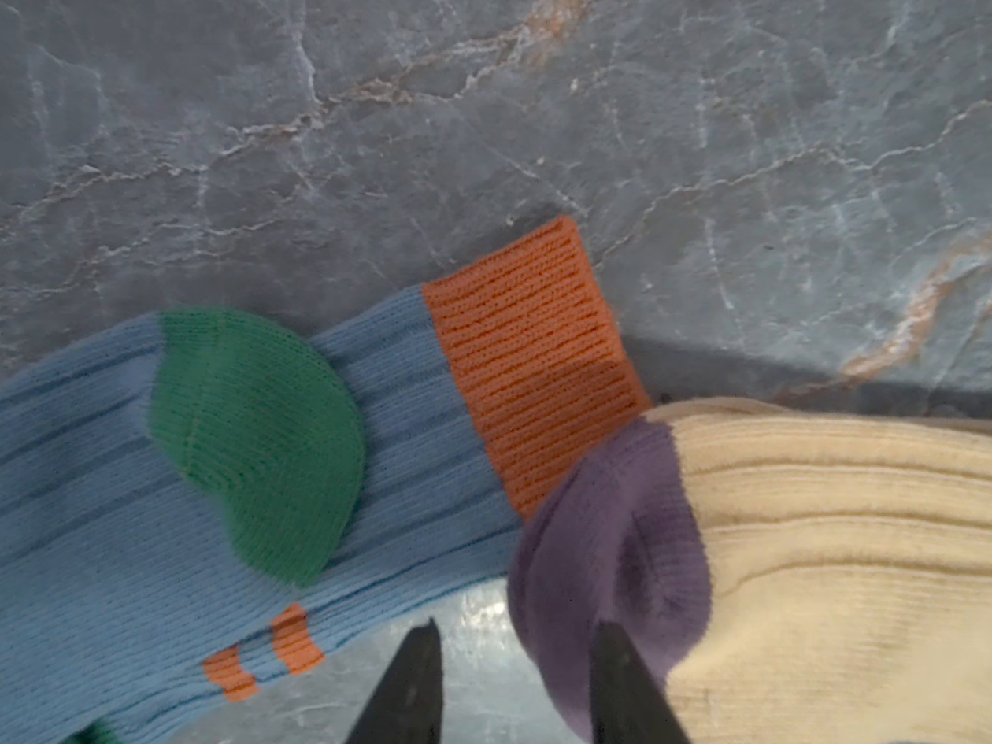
Please report the distance between the fingertips and the sock at (983, 588). (Unit: centimetres) Digits only.
11.6
